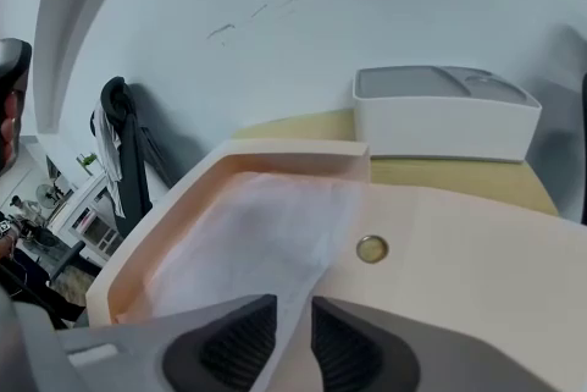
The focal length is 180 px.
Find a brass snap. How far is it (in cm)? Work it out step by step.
Position in the image: (371, 248)
Endpoints: (356, 249), (388, 249)
Size in pixels = 388 - 356 = 32 px
Physical size ≈ 3.0 cm
Depth = focal length × physical size / size in pixels = 180 × 3.0 / 32 = 16.9 cm
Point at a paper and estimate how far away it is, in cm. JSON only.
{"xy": [245, 248], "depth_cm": 20.6}
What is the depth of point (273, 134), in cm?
41.4
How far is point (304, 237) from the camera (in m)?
0.195
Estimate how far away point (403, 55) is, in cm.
27.2
